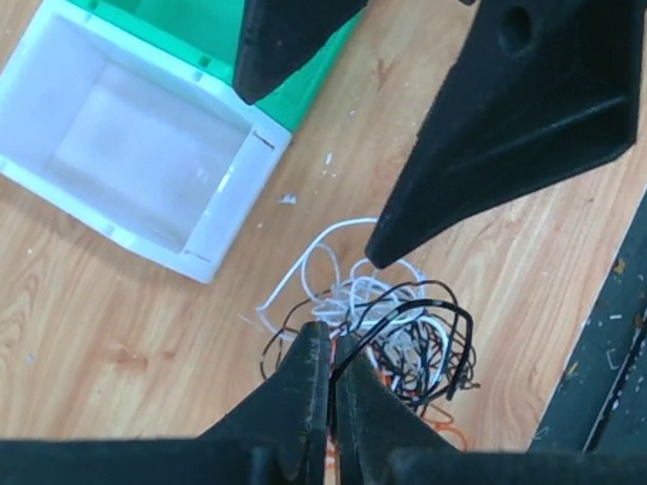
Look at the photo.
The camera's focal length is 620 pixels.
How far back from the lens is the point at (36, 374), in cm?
46.6 cm, roughly.
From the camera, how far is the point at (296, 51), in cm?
Around 22.6 cm.
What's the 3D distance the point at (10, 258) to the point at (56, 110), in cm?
The distance is about 12.1 cm.
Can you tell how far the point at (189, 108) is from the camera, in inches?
18.6 in from the camera.
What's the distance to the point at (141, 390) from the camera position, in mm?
452 mm from the camera.
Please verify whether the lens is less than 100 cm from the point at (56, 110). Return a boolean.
True
